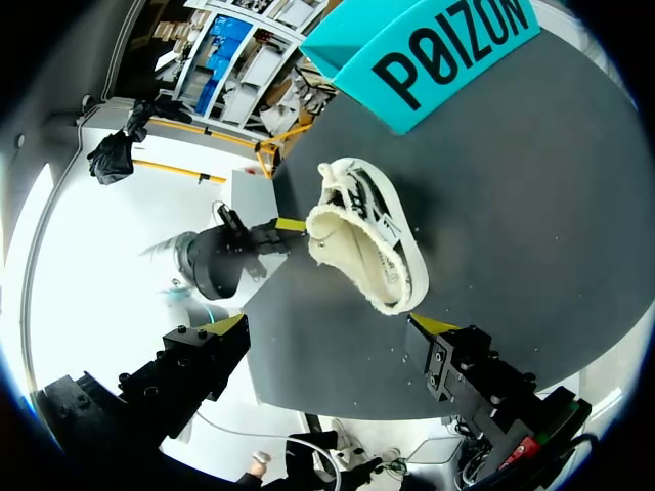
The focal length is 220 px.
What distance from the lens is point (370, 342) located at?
30.3 centimetres

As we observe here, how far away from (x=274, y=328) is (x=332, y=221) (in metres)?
0.396

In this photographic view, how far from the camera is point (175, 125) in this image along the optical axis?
1377 mm

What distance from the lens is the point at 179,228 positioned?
151.1cm

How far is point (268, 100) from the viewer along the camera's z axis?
2004 millimetres

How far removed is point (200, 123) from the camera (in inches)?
67.81

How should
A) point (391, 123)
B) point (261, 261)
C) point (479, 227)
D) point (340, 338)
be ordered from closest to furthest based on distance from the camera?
point (479, 227)
point (391, 123)
point (340, 338)
point (261, 261)

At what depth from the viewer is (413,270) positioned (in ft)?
0.752

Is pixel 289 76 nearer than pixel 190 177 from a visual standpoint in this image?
No

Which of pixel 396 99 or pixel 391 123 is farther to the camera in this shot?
pixel 391 123

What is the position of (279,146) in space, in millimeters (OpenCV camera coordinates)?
(-544, -1070, 2205)

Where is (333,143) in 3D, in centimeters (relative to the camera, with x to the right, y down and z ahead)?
(1.0, -21.8, 44.1)

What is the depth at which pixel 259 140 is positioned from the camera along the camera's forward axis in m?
2.195

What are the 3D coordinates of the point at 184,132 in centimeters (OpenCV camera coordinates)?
(-146.7, -112.5, 163.1)

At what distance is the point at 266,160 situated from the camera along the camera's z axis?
2191 mm

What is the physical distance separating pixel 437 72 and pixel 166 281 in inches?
20.63

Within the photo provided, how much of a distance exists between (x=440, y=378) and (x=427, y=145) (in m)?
0.302

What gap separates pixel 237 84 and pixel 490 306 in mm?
2368

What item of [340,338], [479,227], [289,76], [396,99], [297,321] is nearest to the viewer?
[479,227]

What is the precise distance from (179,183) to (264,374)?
6.031 ft

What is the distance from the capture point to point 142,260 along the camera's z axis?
0.974 ft

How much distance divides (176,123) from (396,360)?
88.65 inches
